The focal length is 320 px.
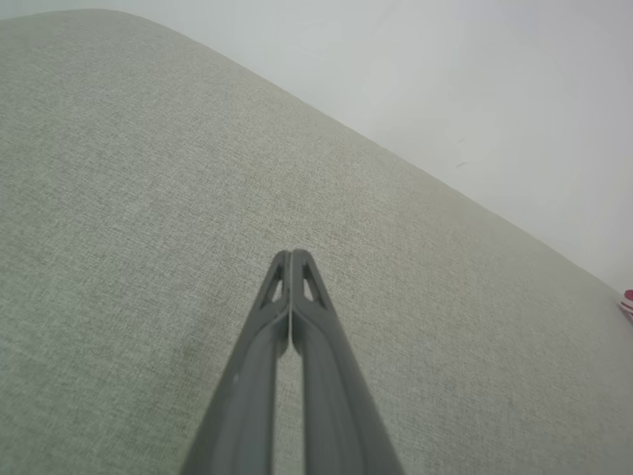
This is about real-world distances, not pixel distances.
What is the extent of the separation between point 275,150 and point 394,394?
20.7 cm

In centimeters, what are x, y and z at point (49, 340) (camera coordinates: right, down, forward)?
(-11.0, 4.2, 11.7)

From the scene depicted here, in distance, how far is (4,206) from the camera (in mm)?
142

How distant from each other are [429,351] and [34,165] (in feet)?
0.870

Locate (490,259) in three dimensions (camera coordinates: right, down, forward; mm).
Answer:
(177, 23, 340)

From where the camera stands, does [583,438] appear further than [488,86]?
No

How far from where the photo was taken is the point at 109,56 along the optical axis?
0.896 feet

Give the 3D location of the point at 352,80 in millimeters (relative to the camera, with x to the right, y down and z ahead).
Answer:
(61, -272, 568)

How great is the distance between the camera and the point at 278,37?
53.6 centimetres

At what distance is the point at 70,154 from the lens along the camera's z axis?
0.179 m

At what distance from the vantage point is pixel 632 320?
18.93 inches

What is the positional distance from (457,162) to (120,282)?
0.633 meters

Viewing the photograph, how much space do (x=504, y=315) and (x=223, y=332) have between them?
0.242 meters

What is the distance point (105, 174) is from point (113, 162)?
0.040 ft

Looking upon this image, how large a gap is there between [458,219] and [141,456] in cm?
36.4

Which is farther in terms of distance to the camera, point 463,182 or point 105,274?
point 463,182

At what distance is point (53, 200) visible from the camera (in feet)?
0.512

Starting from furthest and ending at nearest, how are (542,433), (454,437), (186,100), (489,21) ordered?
(489,21) → (186,100) → (542,433) → (454,437)

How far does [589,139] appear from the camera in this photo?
59.1 centimetres

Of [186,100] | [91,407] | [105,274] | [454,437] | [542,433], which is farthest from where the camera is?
[186,100]

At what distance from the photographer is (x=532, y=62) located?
53.2 centimetres

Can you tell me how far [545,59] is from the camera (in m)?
0.527

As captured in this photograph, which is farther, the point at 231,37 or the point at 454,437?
the point at 231,37
